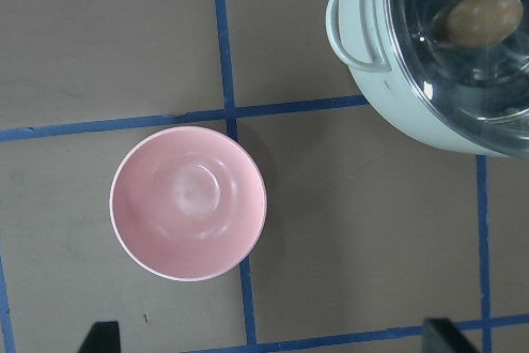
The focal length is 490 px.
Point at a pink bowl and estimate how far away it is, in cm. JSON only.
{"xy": [187, 192], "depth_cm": 46.6}
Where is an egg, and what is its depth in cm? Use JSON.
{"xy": [488, 15], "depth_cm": 39.1}
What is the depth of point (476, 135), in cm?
34.7
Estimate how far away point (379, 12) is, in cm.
33.8
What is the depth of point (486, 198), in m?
0.484
